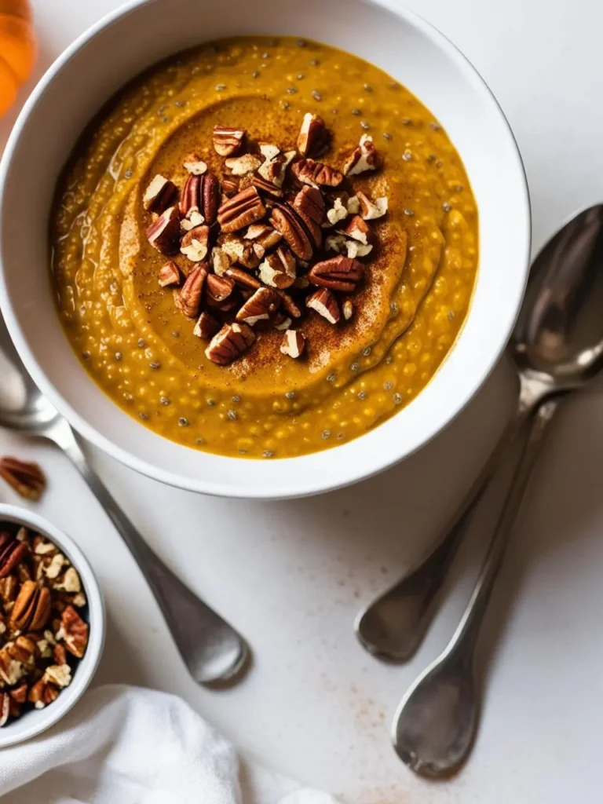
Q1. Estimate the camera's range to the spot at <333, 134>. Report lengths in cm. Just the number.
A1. 35.6

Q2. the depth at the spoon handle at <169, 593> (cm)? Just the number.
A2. 39.9

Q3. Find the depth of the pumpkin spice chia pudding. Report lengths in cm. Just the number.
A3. 35.1

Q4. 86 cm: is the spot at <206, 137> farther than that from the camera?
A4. Nope

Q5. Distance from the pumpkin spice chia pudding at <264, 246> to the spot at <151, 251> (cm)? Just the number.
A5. 3.4

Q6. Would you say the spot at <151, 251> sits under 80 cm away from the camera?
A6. Yep

